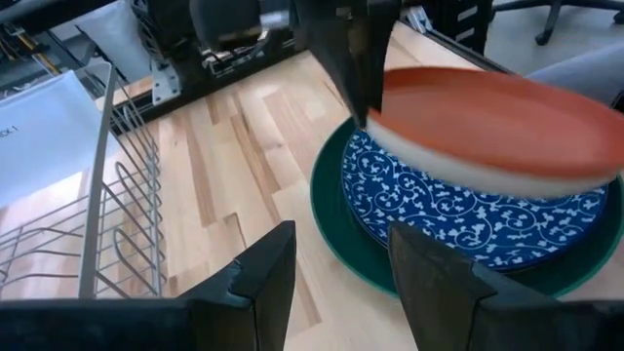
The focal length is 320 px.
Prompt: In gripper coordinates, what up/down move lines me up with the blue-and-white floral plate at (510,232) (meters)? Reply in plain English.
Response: In the gripper's frame, the vertical correction needed to align with the blue-and-white floral plate at (510,232) is 0.061 m down.

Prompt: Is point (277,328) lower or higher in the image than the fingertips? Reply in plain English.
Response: Point (277,328) is lower in the image.

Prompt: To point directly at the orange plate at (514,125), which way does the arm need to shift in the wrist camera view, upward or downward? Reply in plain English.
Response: In the wrist camera frame, the gripper points at the orange plate at (514,125) by going up.

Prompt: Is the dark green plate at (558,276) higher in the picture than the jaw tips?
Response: No.

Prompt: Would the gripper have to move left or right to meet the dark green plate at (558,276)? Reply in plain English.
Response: Relative to my fingers, the dark green plate at (558,276) is on my right.

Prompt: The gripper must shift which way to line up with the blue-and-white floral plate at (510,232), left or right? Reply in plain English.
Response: To grasp the blue-and-white floral plate at (510,232), the jaws have to slide right.

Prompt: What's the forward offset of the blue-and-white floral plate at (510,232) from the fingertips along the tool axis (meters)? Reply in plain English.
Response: Along the gripper's pointing direction, the blue-and-white floral plate at (510,232) lies ahead of the fingertips by 0.107 m.

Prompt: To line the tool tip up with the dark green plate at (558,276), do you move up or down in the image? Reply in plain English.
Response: For the jaws to point directly at the dark green plate at (558,276), the camera frame direction is down.

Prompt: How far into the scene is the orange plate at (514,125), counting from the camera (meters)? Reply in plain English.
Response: The depth of the orange plate at (514,125) is 0.243 m.

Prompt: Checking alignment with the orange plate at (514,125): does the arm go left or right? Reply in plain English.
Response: In this image, the orange plate at (514,125) sits on the gripper's right.

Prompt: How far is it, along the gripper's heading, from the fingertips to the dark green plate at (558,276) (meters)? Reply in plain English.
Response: The gripper's remaining advance to be level with the dark green plate at (558,276) is 0.076 m.

